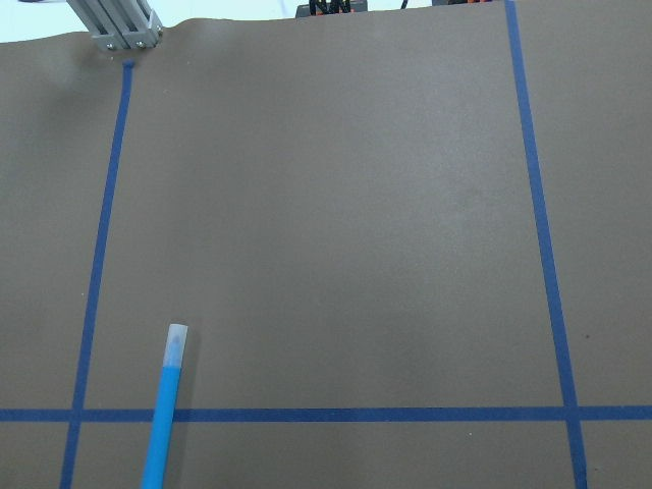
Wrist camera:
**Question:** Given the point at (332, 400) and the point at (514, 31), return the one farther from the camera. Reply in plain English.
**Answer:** The point at (514, 31) is farther.

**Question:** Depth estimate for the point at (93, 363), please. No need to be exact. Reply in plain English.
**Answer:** Estimated at 0.40 m.

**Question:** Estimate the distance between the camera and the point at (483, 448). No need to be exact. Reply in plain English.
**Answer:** Depth: 0.35 m.

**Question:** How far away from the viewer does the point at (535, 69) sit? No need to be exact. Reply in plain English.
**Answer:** Its depth is about 0.46 m.

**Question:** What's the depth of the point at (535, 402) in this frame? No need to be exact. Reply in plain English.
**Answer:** The camera is 0.36 m from the point at (535, 402).

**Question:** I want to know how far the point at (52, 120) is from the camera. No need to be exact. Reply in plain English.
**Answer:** Close to 0.49 m.

